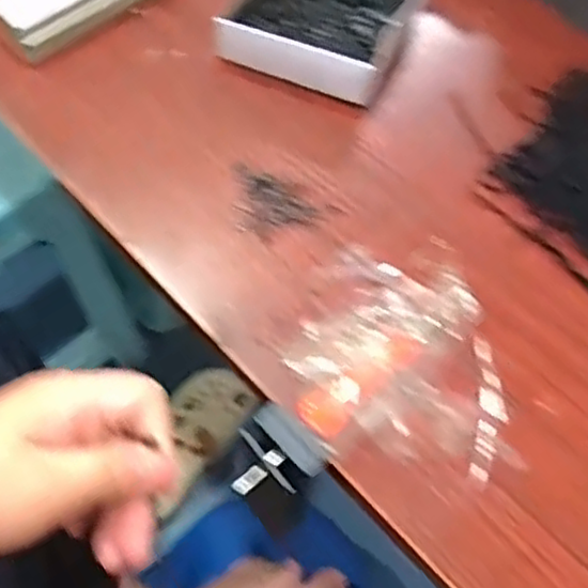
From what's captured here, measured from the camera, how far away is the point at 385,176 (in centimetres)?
41.5

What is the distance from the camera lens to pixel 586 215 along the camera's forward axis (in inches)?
15.64

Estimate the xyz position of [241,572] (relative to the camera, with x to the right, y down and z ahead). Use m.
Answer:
(-0.059, 0.295, 0.805)

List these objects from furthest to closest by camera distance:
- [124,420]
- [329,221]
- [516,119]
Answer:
[516,119]
[329,221]
[124,420]

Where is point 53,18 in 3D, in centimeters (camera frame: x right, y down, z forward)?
(-14.8, -17.1, 42.9)

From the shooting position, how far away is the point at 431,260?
0.388 meters

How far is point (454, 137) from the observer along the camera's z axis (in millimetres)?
431

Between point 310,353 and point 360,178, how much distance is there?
11.4 centimetres

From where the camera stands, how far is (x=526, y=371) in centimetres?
36.2

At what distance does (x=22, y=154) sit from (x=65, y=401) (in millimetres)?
523

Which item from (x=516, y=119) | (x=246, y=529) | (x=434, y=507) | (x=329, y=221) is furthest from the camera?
(x=246, y=529)

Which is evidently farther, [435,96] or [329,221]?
[435,96]

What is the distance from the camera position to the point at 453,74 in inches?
17.94

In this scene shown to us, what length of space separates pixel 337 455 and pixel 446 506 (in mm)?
49

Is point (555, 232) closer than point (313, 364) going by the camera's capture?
No

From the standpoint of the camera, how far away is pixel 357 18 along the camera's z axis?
1.487 feet

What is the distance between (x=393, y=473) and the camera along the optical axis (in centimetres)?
33.1

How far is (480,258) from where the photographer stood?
39.2 cm

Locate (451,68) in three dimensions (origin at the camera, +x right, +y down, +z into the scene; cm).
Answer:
(9.5, -13.8, 45.8)

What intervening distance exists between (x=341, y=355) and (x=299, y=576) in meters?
0.497

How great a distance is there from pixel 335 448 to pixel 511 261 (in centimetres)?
13.9

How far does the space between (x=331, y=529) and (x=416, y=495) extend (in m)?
0.579

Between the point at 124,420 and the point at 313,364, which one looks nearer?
the point at 124,420
